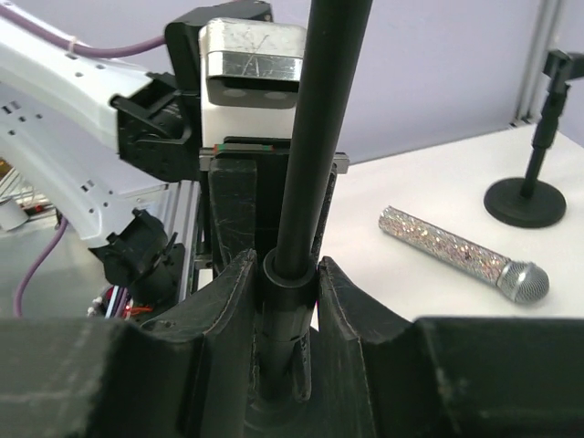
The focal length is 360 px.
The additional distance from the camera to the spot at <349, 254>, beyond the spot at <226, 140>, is 36.6 cm.
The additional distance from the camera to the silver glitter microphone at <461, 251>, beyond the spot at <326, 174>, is 36.5 cm.
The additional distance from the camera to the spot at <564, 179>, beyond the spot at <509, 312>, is 14.9 cm.
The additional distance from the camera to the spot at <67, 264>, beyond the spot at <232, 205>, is 48.2 cm.
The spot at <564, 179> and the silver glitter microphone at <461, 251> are 27.3 cm apart.
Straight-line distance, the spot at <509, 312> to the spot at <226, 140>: 41.7 cm.
